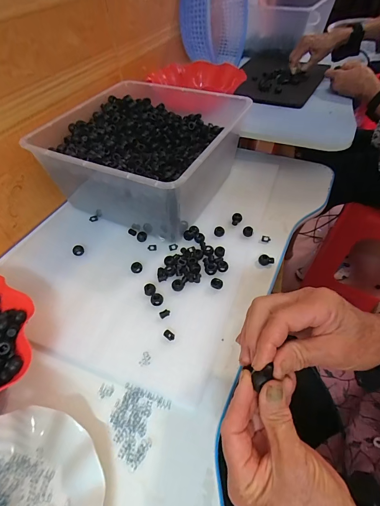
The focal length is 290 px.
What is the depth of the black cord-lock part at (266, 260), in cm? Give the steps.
Edge pixels: (258, 260), (274, 260)
Physical size ~ 2.7 cm
Size in pixels = 274 - 258 = 16 px
Distance from the camera = focal length * physical size / size in pixels = 290 * 2.7 / 16 = 48.9 cm
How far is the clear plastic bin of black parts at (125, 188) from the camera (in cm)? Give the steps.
Edge pixels: (20, 144), (238, 144)
Physical size ~ 43.1 cm
Size in pixels = 238 - 20 = 218 px
Distance from the camera = focal length * physical size / size in pixels = 290 * 43.1 / 218 = 57.3 cm
